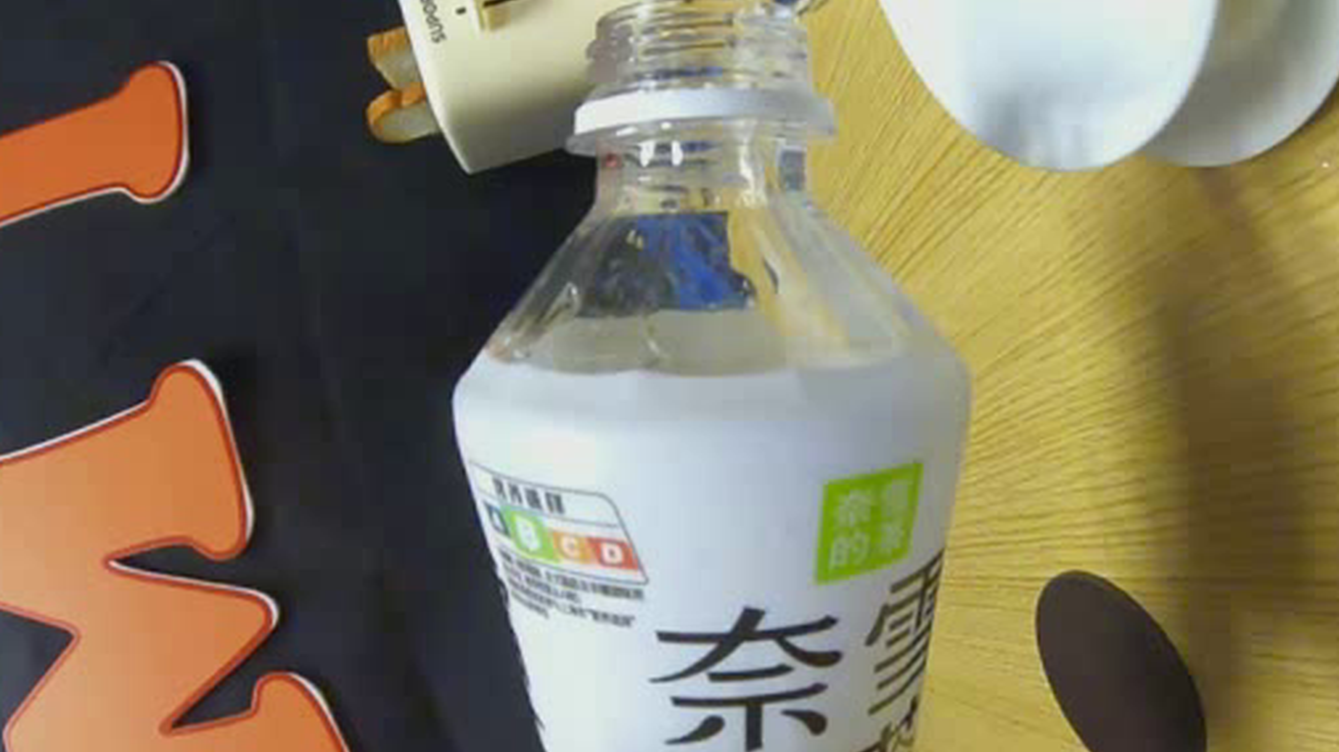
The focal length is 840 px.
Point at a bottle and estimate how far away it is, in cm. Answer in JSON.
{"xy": [715, 382], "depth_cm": 7.7}
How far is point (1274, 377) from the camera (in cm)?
16.6
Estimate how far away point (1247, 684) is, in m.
0.202
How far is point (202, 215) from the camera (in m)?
0.545
